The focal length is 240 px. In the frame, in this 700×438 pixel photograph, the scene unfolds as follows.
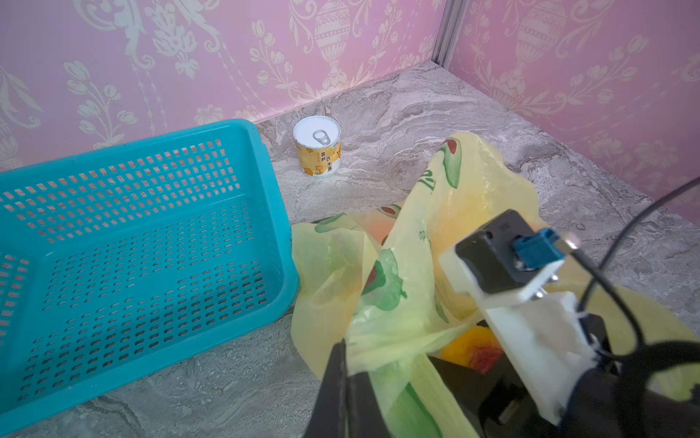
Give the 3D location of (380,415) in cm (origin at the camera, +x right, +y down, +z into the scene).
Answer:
(0.8, 4.7, 6.2)

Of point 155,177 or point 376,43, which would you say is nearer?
point 155,177

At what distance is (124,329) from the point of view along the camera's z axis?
0.932 ft

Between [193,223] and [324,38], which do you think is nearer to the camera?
[193,223]

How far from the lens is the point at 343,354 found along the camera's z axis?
8.4cm

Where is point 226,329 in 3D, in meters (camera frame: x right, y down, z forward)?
(-0.094, 0.083, 0.191)

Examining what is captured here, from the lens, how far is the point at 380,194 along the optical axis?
1.310 ft

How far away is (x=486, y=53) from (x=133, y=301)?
804 millimetres

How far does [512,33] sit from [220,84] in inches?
23.93

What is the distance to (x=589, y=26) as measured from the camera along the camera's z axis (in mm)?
426

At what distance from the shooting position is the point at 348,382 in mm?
73

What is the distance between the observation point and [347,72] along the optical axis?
568 mm

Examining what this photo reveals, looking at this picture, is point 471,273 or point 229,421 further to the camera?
point 229,421

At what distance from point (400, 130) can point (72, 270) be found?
54.4 centimetres

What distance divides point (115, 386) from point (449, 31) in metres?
0.82

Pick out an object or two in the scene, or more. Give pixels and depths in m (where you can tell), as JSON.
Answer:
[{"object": "plastic bag", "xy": [473, 181]}, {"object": "thin black cable", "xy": [644, 214]}, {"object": "can", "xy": [320, 161], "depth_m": 0.391}]

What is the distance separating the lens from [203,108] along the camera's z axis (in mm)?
459

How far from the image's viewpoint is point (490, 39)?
56.6 centimetres
